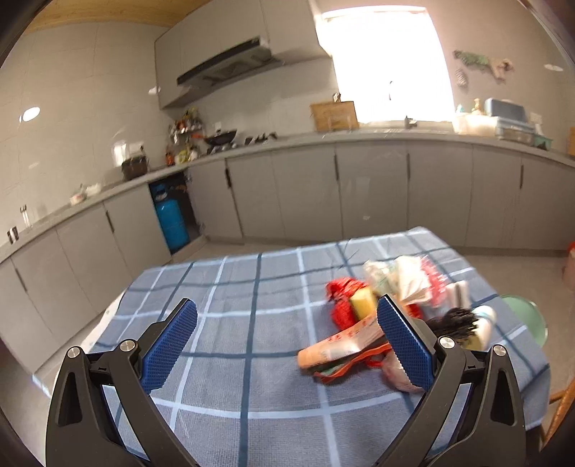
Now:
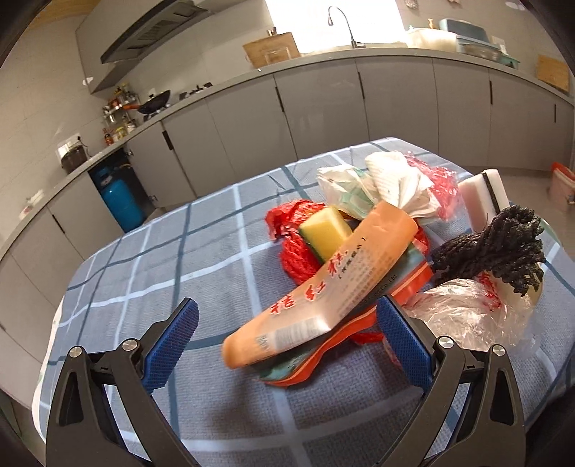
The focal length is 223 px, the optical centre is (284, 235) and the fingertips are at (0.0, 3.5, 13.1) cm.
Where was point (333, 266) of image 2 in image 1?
[365, 322]
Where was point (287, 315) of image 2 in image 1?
[336, 343]
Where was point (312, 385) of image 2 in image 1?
[341, 384]
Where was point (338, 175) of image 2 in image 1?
[376, 269]
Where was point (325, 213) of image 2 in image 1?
[365, 293]
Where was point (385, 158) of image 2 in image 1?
[408, 262]
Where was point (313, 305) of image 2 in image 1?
[351, 340]
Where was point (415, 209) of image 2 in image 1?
[415, 298]
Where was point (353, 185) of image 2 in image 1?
[384, 277]
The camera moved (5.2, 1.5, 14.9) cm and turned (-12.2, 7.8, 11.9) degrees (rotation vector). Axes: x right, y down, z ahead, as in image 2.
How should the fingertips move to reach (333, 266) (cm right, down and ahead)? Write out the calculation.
Match in image 1: (365, 322)
Lens distortion: too large to triangulate
Estimated depth ≈ 14.6 cm
Right of the camera = (x - centre x) · depth / focal length = (333 - 284) · 14.6 / 223 = 3.2 cm
Down from the camera = (y - centre y) · depth / focal length = (266 - 235) · 14.6 / 223 = 2.0 cm
Offset = (right, down, depth) - fingertips = (3.2, 2.0, 14.6) - (0.0, 3.5, 13.1) = (3.2, -1.5, 1.5) cm
Would the fingertips close on that exact spot? no
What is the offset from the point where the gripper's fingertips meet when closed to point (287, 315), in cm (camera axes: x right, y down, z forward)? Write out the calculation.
Match in image 1: (336, 343)
Lens distortion: too large to triangulate
Estimated depth ≈ 14.4 cm
Right of the camera ≈ 0.2 cm
Down from the camera ≈ 5.4 cm
Offset = (right, down, depth) - fingertips = (0.2, 5.4, 14.4) - (0.0, 3.5, 13.1) = (0.2, 1.9, 1.3) cm
Would the fingertips close on that exact spot? no
